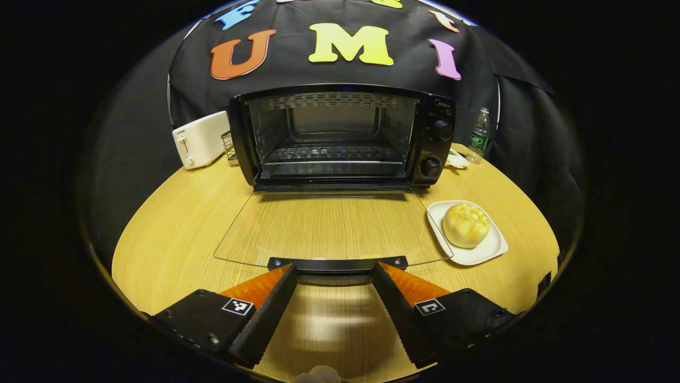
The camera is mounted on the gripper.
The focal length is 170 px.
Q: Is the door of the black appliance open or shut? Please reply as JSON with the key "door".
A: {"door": "open"}
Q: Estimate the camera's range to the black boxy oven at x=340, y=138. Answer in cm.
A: 39.9
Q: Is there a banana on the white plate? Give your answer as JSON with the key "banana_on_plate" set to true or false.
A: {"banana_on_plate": false}
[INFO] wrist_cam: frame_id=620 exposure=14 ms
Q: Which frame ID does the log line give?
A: Frame 620
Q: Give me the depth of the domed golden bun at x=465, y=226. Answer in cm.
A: 18.0
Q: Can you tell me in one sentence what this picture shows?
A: A robot gripper faces a black toaster oven on a wooden table, with a bun on a white plate to the right and colourful letters on a dark cloth behind.
